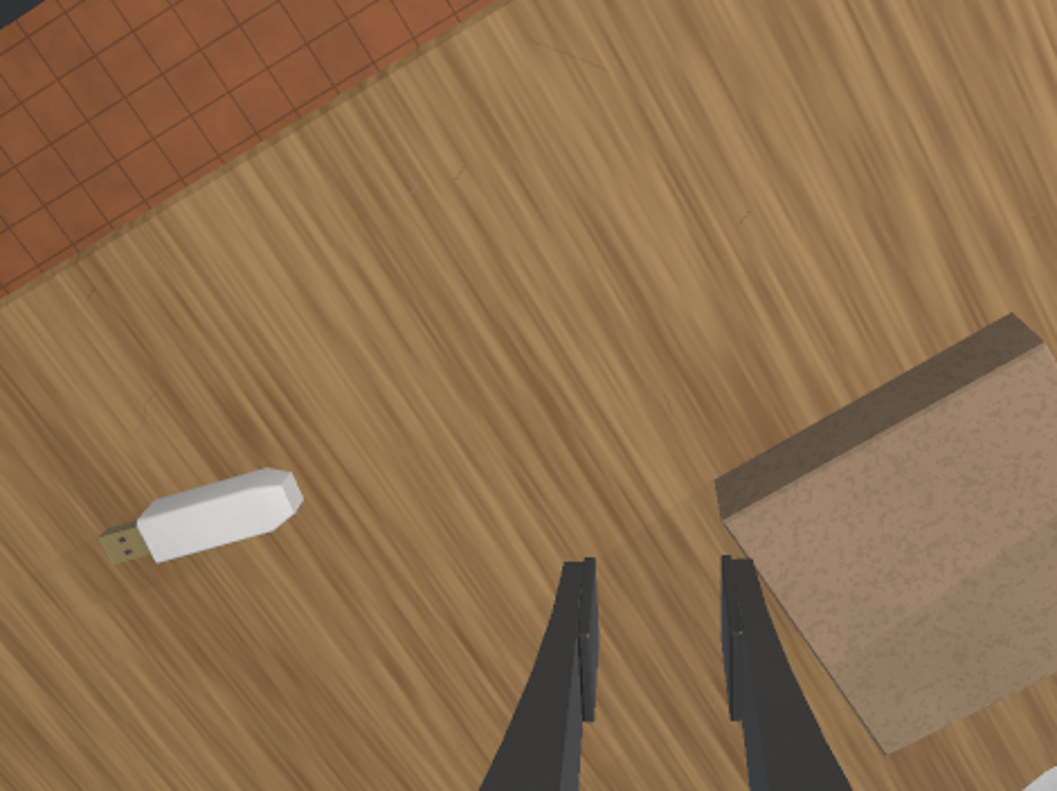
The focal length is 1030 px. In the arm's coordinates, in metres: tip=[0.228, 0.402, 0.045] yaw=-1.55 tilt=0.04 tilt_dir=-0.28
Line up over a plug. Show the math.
Plug: at (205, 517)
Where the gripper would land: (649, 387)
Gap right in the picture ≈ -0.109 m
Gap up in the picture ≈ -0.026 m
Picture right, in the arm's axes = (cos(yaw), sin(yaw)) = (cos(-1.55), sin(-1.55)) = (0.021, -1.000)
Picture up, in the arm's axes = (-sin(yaw), cos(yaw)) = (1.000, 0.021)
Move = gap right · picture right + gap up · picture up = -0.109 · (0.021, -1.000) + (-0.026) · (1.000, 0.021) = (-0.028, 0.108) m
Target = tip + move = (0.228, 0.402) + (-0.028, 0.108) = (0.200, 0.510) m
Length of the move = √((-0.028)² + 0.108²) = 0.112 m
Already lined up (within 0.02 m)? 0.112 ≥ 0.02, so no
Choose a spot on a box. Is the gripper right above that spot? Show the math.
Box: at (950, 535)
Where the gripper would land: (649, 387)
Gap right in the picture ≈ 0.067 m
Gap up in the picture ≈ -0.029 m
Picture right, in the arm's axes = (cos(yaw), sin(yaw)) = (cos(-1.55), sin(-1.55)) = (0.021, -1.000)
Picture up, in the arm's axes = (-sin(yaw), cos(yaw)) = (1.000, 0.021)
Move = gap right · picture right + gap up · picture up = 0.067 · (0.021, -1.000) + (-0.029) · (1.000, 0.021) = (-0.028, -0.068) m
Target = tip + move = (0.228, 0.402) + (-0.028, -0.068) = (0.200, 0.334) m
Length of the move = √((-0.028)² + (-0.068)²) = 0.074 m
Lined up (within 0.02 m)? 0.074 ≥ 0.02, so no
